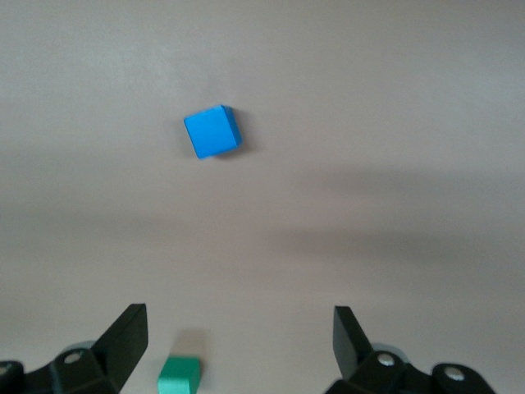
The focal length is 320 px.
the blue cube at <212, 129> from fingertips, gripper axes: Left: 4.5cm / up: 11.3cm / forward: 19.9cm
